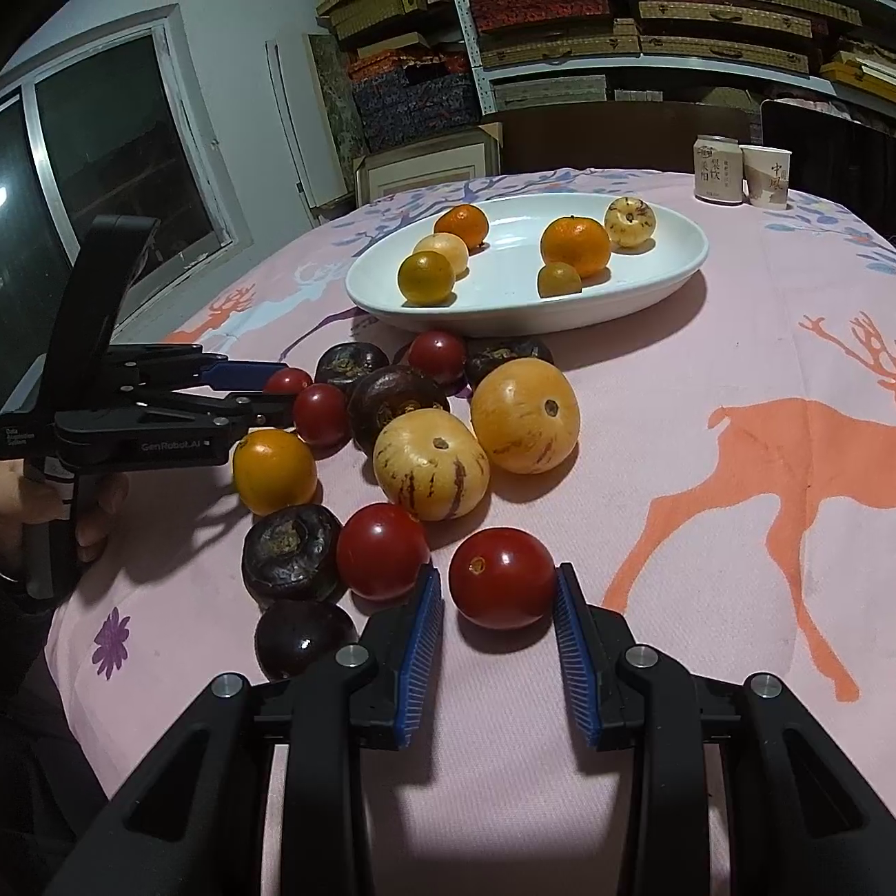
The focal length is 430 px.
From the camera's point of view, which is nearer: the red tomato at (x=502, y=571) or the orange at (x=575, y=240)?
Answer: the red tomato
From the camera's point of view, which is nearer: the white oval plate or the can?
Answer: the white oval plate
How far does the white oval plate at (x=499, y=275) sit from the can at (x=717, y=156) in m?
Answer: approx. 0.363 m
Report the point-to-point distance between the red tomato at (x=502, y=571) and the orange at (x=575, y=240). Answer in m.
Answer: approx. 0.216 m
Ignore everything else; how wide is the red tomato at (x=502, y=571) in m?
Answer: approx. 0.029 m
